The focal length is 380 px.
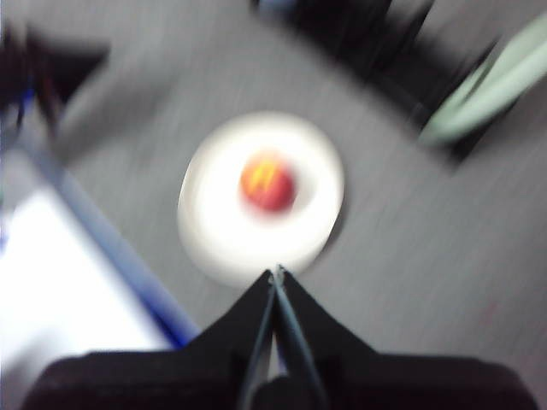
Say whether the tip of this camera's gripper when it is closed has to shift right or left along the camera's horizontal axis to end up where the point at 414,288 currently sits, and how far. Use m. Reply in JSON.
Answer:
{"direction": "right", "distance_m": 0.156}

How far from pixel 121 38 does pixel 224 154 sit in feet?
0.94

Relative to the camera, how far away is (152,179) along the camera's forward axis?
0.52m

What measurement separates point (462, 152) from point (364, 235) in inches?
6.24

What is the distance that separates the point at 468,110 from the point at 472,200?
147mm

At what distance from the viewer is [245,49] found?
1.958 feet

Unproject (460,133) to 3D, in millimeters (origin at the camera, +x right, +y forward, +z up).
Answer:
(210, 451, 82)

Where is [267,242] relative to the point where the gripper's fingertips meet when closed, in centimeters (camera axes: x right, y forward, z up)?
(-1.5, 34.2, -2.2)

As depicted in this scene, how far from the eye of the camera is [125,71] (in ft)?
1.95

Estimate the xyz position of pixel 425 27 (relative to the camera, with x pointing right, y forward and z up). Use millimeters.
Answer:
(219, 586, 267)

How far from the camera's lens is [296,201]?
0.49 meters

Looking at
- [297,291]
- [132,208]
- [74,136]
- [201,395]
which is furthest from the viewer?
[74,136]

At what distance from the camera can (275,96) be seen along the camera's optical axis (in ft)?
1.85

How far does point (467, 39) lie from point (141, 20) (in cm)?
51.1

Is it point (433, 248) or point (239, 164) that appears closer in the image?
point (433, 248)

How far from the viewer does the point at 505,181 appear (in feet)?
1.61

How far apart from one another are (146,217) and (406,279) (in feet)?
1.09

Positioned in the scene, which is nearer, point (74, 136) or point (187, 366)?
point (187, 366)

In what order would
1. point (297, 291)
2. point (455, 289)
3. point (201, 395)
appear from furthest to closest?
point (455, 289) > point (297, 291) > point (201, 395)

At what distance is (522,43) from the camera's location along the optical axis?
36.1 cm

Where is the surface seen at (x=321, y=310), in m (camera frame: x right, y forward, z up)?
(0.011, 0.100, -0.028)

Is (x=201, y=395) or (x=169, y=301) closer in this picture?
(x=201, y=395)

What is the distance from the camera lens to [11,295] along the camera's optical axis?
466 mm

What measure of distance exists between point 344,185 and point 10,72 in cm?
39.7

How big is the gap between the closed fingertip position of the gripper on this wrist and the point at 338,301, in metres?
0.34

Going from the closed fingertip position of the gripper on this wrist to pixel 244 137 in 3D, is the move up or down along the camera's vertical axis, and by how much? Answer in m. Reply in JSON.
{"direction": "up", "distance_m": 0.116}

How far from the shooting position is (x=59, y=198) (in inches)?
20.35
